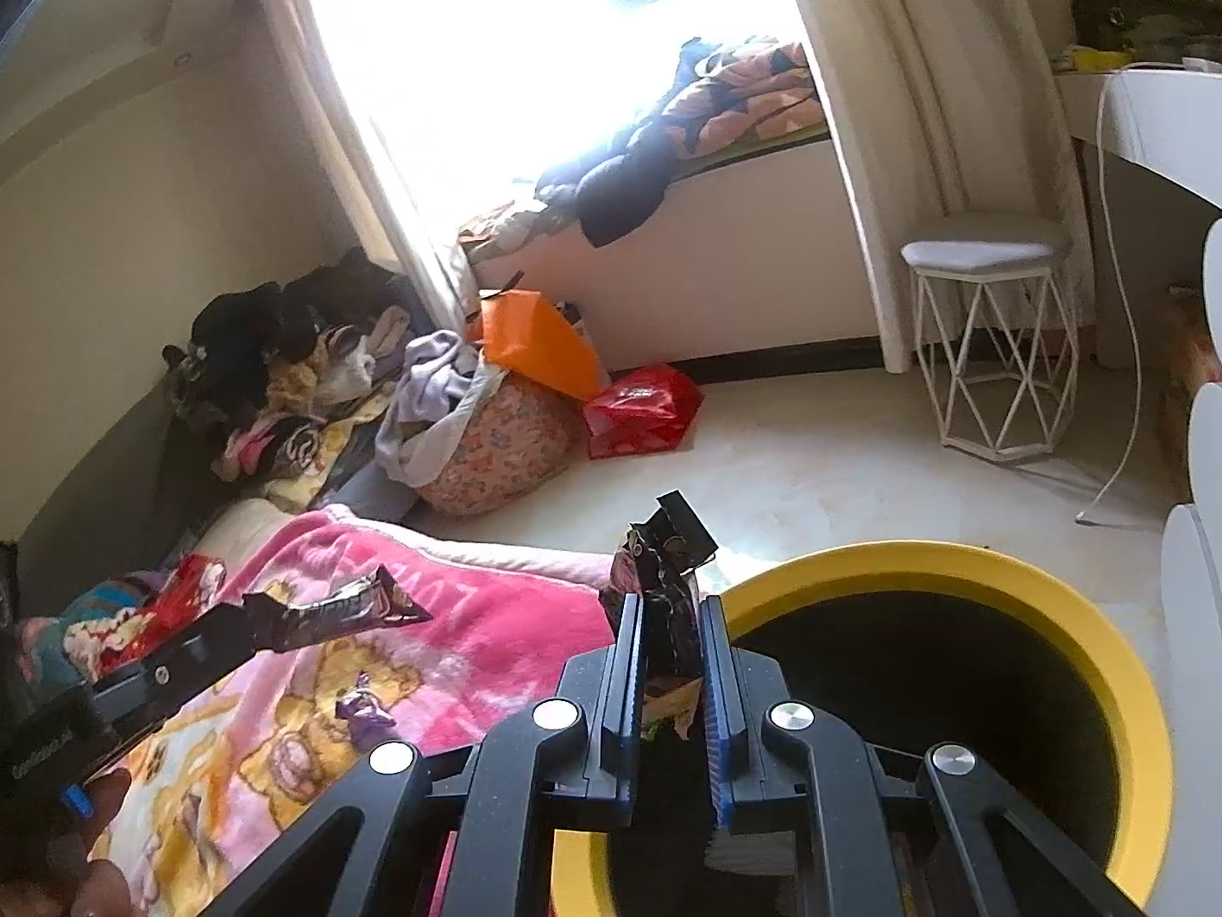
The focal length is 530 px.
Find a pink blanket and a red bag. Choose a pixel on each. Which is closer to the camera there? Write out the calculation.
Pink blanket: pixel (504, 607), depth ≈ 38.2 cm
Red bag: pixel (642, 417), depth ≈ 149.8 cm
Depths: 38.2 < 149.8
Closer: pink blanket
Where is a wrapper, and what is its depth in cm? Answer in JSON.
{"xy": [340, 607], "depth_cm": 15.7}
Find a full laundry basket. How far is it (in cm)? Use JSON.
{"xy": [495, 443], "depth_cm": 147.2}
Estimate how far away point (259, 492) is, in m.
1.386
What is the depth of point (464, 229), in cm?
172.9
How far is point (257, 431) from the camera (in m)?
1.358
